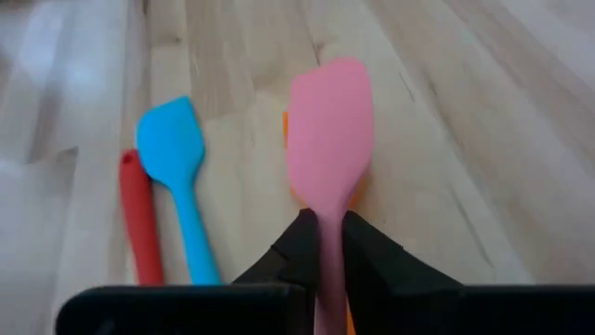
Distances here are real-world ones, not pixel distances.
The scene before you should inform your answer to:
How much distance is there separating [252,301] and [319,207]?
6.9 centimetres

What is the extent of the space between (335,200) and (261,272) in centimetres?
4.5

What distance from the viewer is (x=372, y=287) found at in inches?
2.67

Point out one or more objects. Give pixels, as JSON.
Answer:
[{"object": "pink spatula", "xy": [330, 122]}, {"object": "blue spatula", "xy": [178, 177]}]

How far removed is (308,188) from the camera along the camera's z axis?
0.108 metres

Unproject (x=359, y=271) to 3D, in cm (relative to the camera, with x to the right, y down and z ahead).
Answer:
(1.5, 2.6, 7.6)

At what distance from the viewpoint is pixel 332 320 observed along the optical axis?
90 mm

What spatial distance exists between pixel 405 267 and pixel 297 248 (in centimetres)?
2.5

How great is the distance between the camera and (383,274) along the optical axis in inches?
2.47

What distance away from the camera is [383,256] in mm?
71

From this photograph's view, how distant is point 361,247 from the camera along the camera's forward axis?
0.251 ft

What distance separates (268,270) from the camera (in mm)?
64

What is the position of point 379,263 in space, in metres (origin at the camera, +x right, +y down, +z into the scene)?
(0.018, 0.021, 0.067)

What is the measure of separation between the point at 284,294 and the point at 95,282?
0.195 meters

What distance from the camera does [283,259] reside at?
69 mm
